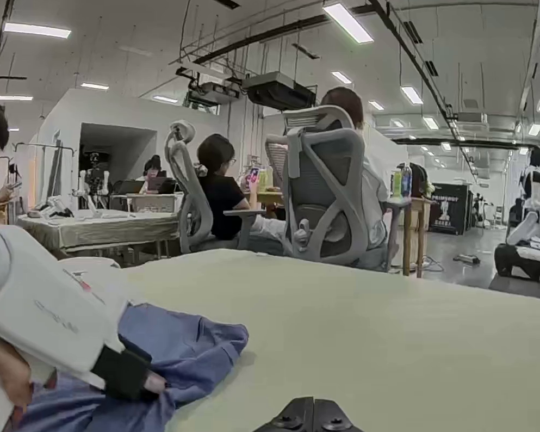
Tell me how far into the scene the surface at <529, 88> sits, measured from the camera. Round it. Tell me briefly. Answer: Roughly 497cm from the viewpoint.
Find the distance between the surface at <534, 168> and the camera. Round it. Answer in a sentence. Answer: The camera is 258cm from the surface at <534, 168>.
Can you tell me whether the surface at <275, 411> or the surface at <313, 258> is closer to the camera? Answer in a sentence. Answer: The surface at <275, 411> is closer to the camera.
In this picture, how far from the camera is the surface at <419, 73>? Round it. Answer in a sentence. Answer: The depth is 624cm.
